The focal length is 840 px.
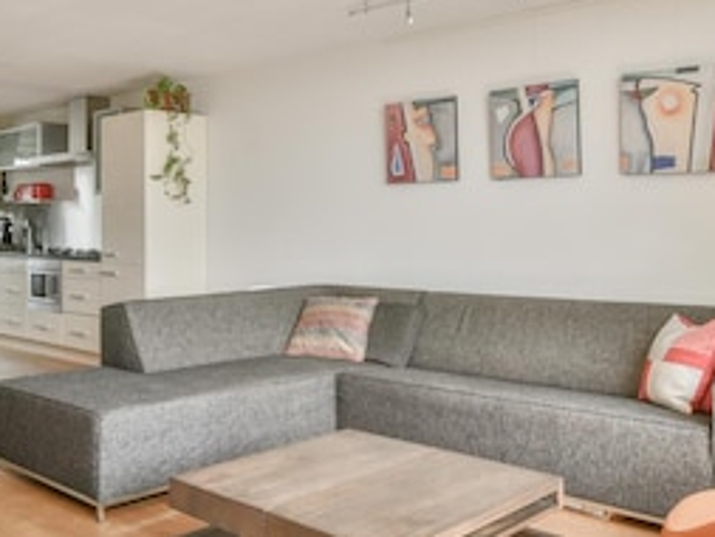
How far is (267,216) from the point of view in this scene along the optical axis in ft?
19.6

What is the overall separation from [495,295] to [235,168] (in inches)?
95.8

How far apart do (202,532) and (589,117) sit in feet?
9.41

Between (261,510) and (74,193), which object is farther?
(74,193)

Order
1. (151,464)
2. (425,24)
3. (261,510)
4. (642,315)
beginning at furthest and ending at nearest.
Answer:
(425,24) > (642,315) > (151,464) > (261,510)

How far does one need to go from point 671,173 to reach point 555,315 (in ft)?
2.91

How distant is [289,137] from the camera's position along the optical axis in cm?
580

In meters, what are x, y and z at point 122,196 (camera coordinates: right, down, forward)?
(-1.82, -0.56, 6.24)

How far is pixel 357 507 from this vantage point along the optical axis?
2428 millimetres

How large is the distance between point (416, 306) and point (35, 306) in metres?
4.00

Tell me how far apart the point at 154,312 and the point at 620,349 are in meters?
2.11

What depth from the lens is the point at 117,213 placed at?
20.6ft

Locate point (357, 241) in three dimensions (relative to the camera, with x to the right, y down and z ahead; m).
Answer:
(-0.03, -0.18, 5.46)

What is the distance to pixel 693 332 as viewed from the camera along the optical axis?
353cm

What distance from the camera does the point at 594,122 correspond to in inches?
176

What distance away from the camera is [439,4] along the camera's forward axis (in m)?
4.42

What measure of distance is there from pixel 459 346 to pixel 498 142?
1.21m

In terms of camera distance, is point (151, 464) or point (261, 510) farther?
point (151, 464)

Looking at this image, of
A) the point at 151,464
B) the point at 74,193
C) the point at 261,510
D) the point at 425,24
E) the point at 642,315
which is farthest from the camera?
the point at 74,193

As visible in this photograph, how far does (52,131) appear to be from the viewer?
7.21 m

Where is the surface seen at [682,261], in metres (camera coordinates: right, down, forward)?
(1.50, -0.05, 4.24)

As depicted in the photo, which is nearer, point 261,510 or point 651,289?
point 261,510

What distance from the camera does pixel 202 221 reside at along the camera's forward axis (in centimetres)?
644
